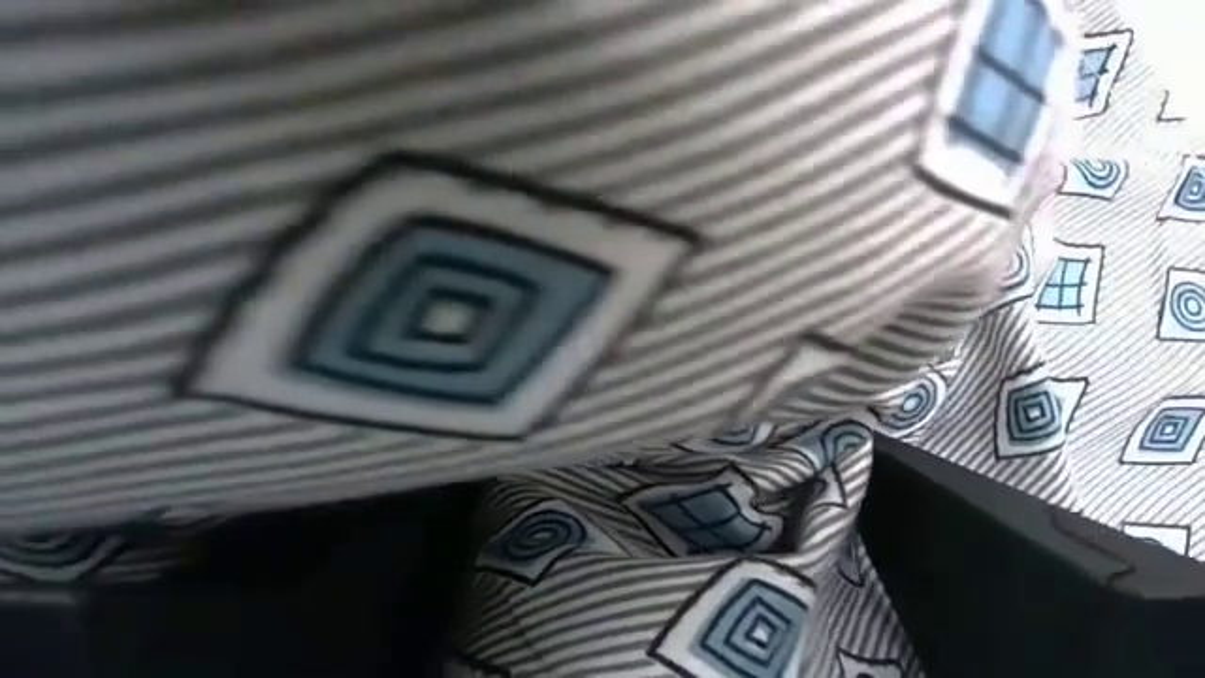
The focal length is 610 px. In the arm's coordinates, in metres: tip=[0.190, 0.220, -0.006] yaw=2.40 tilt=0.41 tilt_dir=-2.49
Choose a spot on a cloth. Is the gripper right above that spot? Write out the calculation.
Cloth: pixel (584, 251)
Going straight down, the gripper lands at: (664, 451)
Error right in the picture ≈ -0.015 m
Error up in the picture ≈ 0.023 m
Picture right, in the arm's axes = (cos(yaw), sin(yaw)) = (cos(2.40), sin(2.40)) = (-0.737, 0.675)
Picture up, in the arm's axes = (-sin(yaw), cos(yaw)) = (-0.675, -0.737)
Move = error right · picture right + error up · picture up = -0.015 · (-0.737, 0.675) + 0.023 · (-0.675, -0.737) = (-0.004, -0.027) m
New position = tip + move = (0.190, 0.220) + (-0.004, -0.027) = (0.186, 0.193) m
Length of the move = √((-0.004)² + (-0.027)²) = 0.027 m
Lined up (within 0.02 m)? 0.027 ≥ 0.02, so no
